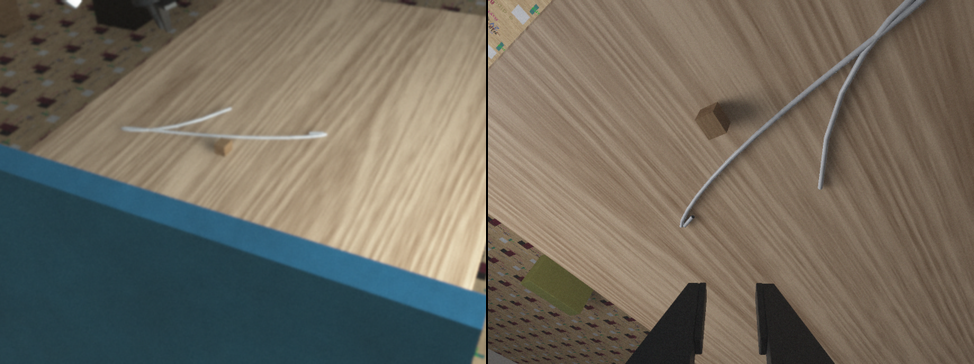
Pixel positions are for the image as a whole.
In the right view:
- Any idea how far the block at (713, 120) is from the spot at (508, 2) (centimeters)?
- It comes to 113.3 cm.
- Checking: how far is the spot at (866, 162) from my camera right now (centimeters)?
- About 32.6 cm from the camera.
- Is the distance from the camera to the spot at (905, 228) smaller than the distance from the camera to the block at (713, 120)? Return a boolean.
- False
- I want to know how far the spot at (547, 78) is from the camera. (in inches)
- That's 13.1 in.
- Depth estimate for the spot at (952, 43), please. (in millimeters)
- Looks like 244 mm.
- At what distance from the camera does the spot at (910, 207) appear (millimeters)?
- 351 mm from the camera.
